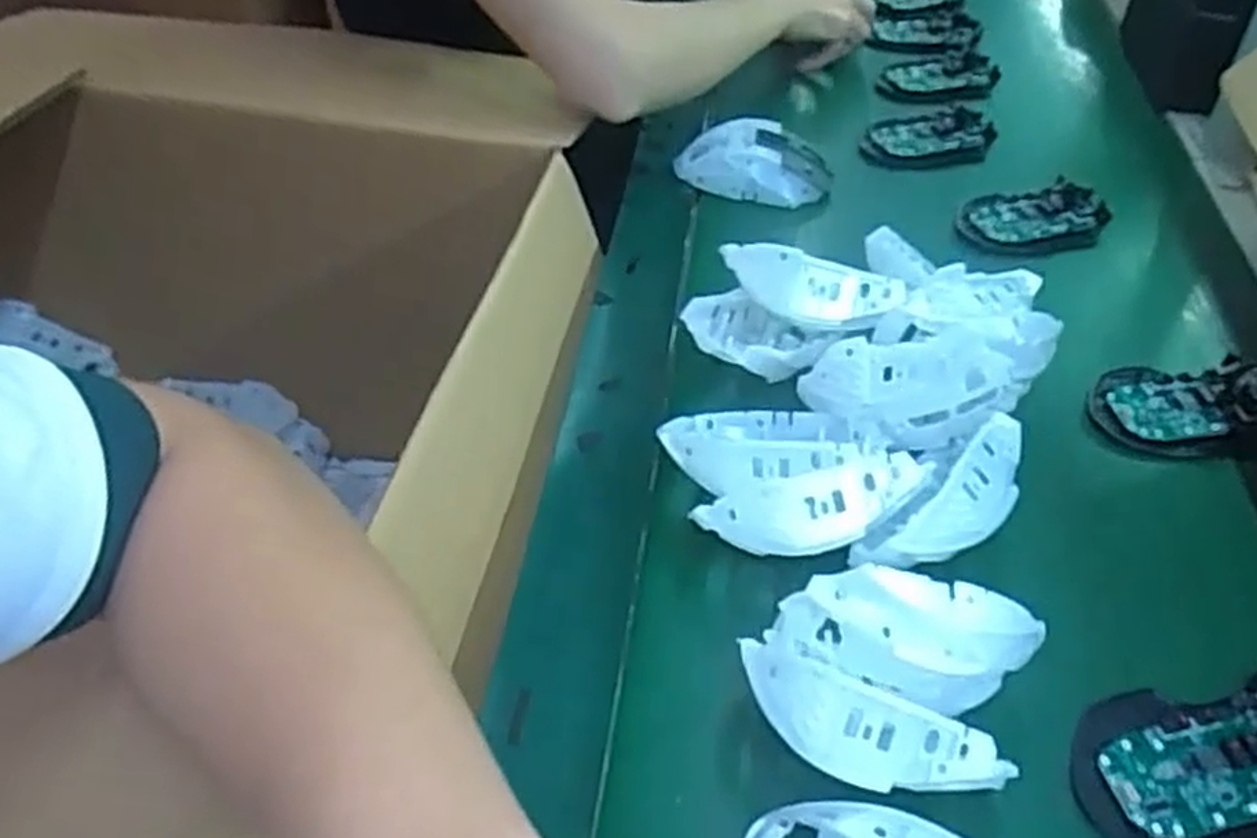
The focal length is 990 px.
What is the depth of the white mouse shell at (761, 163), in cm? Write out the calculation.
Opposite edges: (674, 160), (831, 185)
Physical size ≈ 11.8 cm
Size in pixels = sqrt((831 - 674)^2 + (185 - 160)^2) = 159 px
Depth = focal length * physical size / size in pixels = 990 * 11.8 / 159 = 73.5 cm
